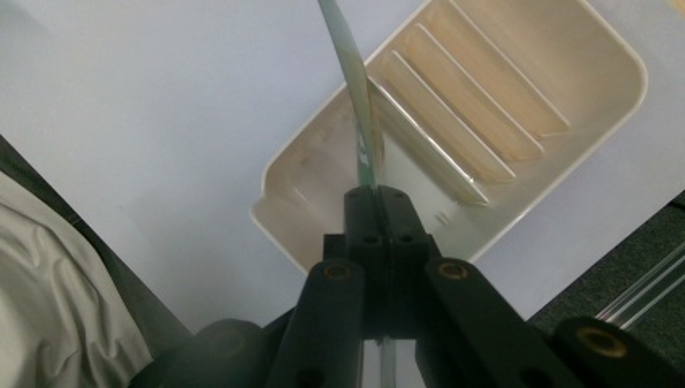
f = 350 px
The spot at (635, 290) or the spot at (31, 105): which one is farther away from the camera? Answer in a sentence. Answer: Checking the spot at (635, 290) against the spot at (31, 105), the farther from the camera turns out to be the spot at (635, 290).
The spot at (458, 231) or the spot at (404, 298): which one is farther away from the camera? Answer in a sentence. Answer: Checking the spot at (458, 231) against the spot at (404, 298), the farther from the camera turns out to be the spot at (458, 231).
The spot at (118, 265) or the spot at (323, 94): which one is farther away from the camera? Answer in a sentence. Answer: Checking the spot at (118, 265) against the spot at (323, 94), the farther from the camera turns out to be the spot at (118, 265).
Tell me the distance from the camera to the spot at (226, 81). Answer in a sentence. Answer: The spot at (226, 81) has a depth from the camera of 310 millimeters.
